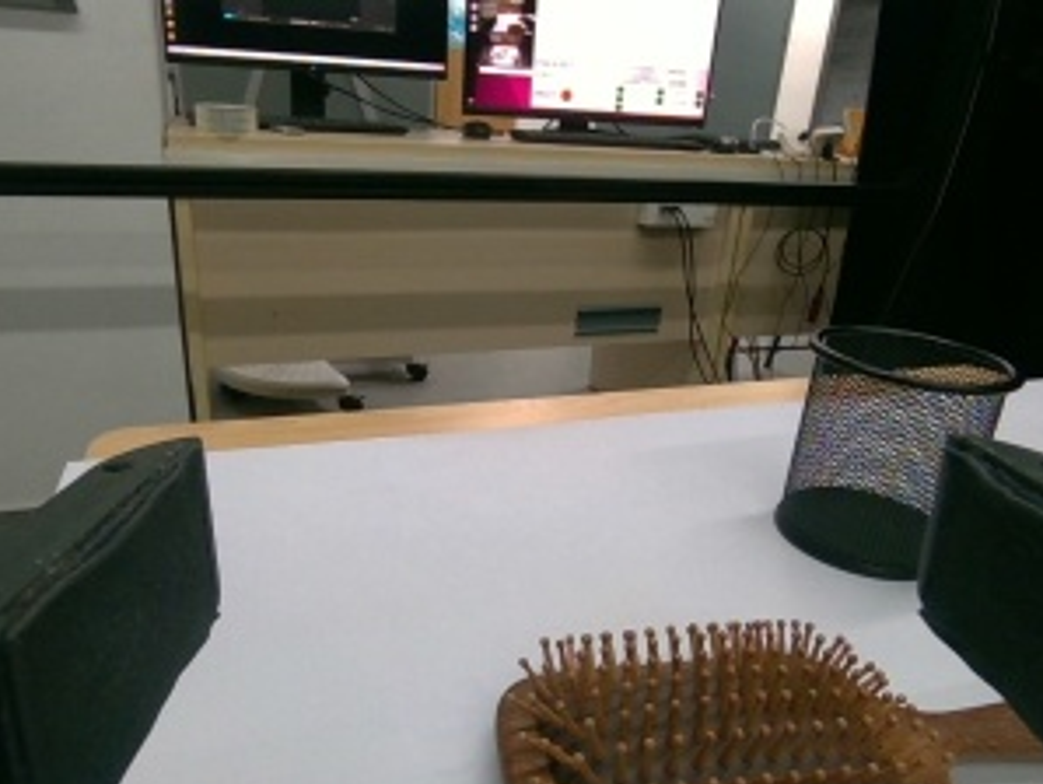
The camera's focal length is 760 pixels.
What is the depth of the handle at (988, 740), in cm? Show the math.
Actual size: about 1.8 cm
Edges: (988, 705), (988, 761)
Apparent size = 761 - 705 = 56 px
Distance = focal length * actual size / apparent size = 760 * 1.8 / 56 = 24.4 cm
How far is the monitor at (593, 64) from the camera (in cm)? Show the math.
Actual size: about 59.1 cm
Edges: (467, 64), (708, 64)
Apparent size = 708 - 467 = 241 px
Distance = focal length * actual size / apparent size = 760 * 59.1 / 241 = 186.4 cm
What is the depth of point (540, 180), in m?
1.187
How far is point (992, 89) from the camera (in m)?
1.343
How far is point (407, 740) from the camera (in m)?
0.248
